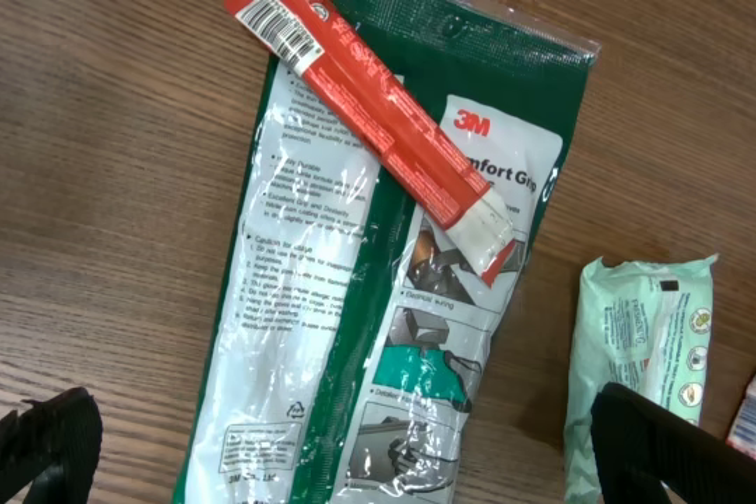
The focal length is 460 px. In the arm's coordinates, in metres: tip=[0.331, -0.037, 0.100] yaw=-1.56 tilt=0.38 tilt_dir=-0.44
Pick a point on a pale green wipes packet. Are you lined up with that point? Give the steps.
Pale green wipes packet: at (646, 300)
Going straight down, the gripper lands at: (313, 304)
Gap right in the image ≈ 0.150 m
Gap up in the image ≈ 0.000 m
Image right, in the arm's axes = (cos(yaw), sin(yaw)) = (cos(-1.56), sin(-1.56)) = (0.011, -1.000)
Image up, in the arm's axes = (-sin(yaw), cos(yaw)) = (1.000, 0.011)
Move = gap right × image right + gap up × image up = 0.150 × (0.011, -1.000) + 0.000 × (1.000, 0.011) = (0.002, -0.150) m
Goal = tip + move = (0.331, -0.037) + (0.002, -0.150) = (0.333, -0.187) m
Distance to move = √(0.002² + (-0.150)²) = 0.150 m
Lined up (within 0.02 m)? 0.150 ≥ 0.02, so no
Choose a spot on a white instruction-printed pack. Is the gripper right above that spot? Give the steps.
White instruction-printed pack: at (360, 314)
Going straight down, the gripper lands at: (313, 304)
Gap right in the image ≈ 0.021 m
Gap up in the image ≈ -0.005 m
Image right, in the arm's axes = (cos(yaw), sin(yaw)) = (cos(-1.56), sin(-1.56)) = (0.011, -1.000)
Image up, in the arm's axes = (-sin(yaw), cos(yaw)) = (1.000, 0.011)
Move = gap right × image right + gap up × image up = 0.021 × (0.011, -1.000) + (-0.005) × (1.000, 0.011) = (-0.005, -0.021) m
Goal = tip + move = (0.331, -0.037) + (-0.005, -0.021) = (0.326, -0.058) m
Distance to move = √((-0.005)² + (-0.021)²) = 0.022 m
Lined up (within 0.02 m)? 0.022 ≥ 0.02, so no
